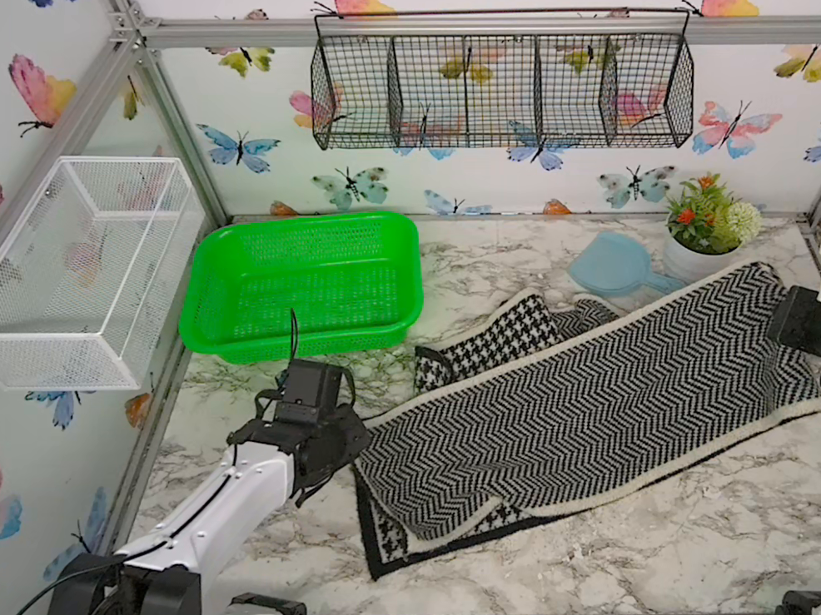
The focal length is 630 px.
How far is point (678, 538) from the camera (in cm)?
85.1
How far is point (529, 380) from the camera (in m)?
0.933
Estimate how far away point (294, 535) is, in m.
0.856
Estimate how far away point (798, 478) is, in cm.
90.9
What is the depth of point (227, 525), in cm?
50.0
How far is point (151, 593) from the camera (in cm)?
42.0
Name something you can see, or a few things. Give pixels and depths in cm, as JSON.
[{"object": "white wire mesh basket", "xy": [92, 260], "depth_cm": 77.9}, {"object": "green plastic basket", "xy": [265, 289], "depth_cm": 112.3}]
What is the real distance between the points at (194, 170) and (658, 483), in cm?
94.6
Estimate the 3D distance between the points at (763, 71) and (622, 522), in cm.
75.0
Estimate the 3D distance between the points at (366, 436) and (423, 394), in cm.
15.1
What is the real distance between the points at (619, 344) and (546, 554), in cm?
30.7
